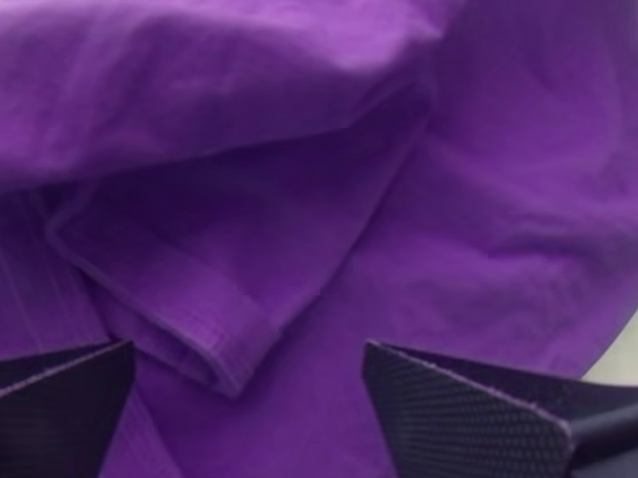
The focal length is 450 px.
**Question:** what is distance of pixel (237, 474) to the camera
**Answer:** About 128 mm

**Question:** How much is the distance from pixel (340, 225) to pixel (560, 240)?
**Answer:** About 92 mm

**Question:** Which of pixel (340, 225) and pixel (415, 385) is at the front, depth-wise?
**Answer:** Pixel (415, 385)

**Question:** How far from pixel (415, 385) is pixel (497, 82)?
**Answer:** About 139 mm

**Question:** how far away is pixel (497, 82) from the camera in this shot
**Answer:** About 169 mm

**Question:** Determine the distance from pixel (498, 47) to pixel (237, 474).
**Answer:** About 191 mm

